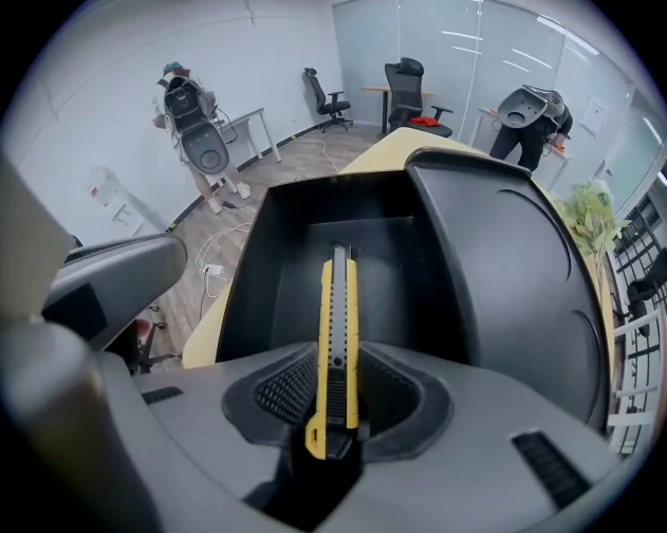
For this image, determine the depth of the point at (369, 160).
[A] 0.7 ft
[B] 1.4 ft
A
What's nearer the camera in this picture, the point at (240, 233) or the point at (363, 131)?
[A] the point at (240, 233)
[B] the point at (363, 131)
A
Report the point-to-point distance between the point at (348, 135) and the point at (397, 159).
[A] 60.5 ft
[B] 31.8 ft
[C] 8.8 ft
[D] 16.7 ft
C
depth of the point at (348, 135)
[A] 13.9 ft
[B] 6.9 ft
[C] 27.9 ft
B
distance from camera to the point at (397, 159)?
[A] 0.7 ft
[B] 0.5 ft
A
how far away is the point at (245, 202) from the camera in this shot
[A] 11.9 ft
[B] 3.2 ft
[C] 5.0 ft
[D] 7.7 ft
C
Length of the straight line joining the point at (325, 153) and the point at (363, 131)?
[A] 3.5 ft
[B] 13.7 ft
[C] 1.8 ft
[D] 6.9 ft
A
